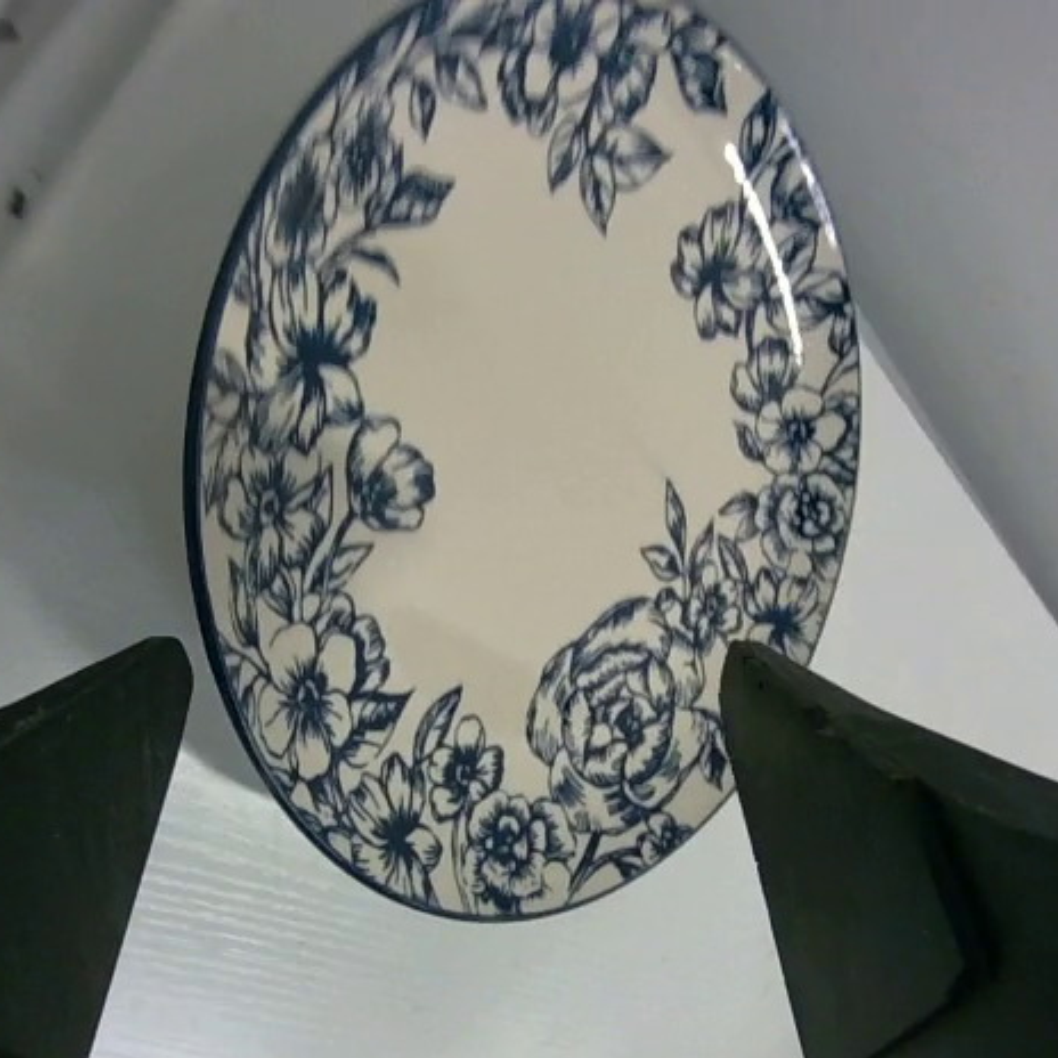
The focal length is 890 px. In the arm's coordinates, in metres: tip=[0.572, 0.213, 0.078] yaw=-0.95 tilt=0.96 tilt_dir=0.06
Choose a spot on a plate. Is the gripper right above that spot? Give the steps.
Plate: pixel (521, 438)
Spot straight below the gripper: (332, 619)
Offset right in the picture ≈ 0.055 m
Offset up in the picture ≈ 0.037 m
Picture right, in the arm's axes = (cos(yaw), sin(yaw)) = (cos(-0.95), sin(-0.95)) = (0.582, -0.813)
Picture up, in the arm's axes = (-sin(yaw), cos(yaw)) = (0.813, 0.582)
Move = offset right × picture right + offset up × picture up = 0.055 × (0.582, -0.813) + 0.037 × (0.813, 0.582) = (0.062, -0.023) m
Goal = tip + move = (0.572, 0.213) + (0.062, -0.023) = (0.634, 0.190) m
Distance to move = √(0.062² + (-0.023)²) = 0.066 m
Lined up (within 0.02 m)? 0.066 ≥ 0.02, so no
